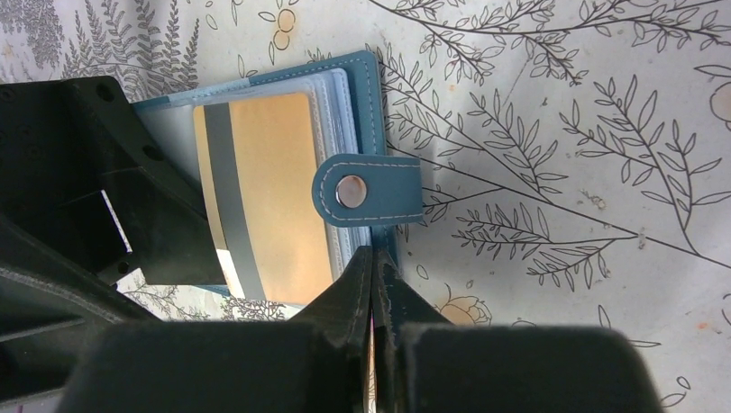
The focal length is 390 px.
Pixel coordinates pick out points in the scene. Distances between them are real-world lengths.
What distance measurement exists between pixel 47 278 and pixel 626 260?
0.171 meters

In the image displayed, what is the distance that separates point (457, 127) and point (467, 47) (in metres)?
0.025

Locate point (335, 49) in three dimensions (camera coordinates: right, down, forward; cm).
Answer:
(-1.1, -6.1, 15.1)

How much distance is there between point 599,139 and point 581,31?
1.19 inches

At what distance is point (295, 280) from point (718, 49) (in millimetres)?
151

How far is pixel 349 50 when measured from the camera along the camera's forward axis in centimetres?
14.8

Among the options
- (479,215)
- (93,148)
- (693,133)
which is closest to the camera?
(693,133)

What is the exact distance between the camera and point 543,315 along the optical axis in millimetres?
125

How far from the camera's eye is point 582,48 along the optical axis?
10.7 centimetres

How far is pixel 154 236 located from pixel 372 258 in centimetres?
11.3

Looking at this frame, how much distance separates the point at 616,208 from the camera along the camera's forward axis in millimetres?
109

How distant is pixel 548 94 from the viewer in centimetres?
11.4

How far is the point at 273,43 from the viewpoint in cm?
16.8

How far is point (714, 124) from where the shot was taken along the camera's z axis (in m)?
0.095

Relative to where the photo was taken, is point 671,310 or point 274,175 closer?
point 671,310

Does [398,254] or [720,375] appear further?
[398,254]

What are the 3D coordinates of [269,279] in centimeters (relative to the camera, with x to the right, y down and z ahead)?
(-4.1, 3.1, 16.6)

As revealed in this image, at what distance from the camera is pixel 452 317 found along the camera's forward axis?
0.143 m

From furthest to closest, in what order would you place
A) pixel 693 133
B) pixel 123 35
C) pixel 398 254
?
1. pixel 123 35
2. pixel 398 254
3. pixel 693 133

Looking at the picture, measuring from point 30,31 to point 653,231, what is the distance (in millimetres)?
400

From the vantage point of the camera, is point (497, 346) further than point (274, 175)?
No

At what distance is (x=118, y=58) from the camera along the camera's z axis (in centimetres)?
23.4

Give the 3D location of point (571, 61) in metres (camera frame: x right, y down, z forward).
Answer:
(0.059, -0.041, 0.109)
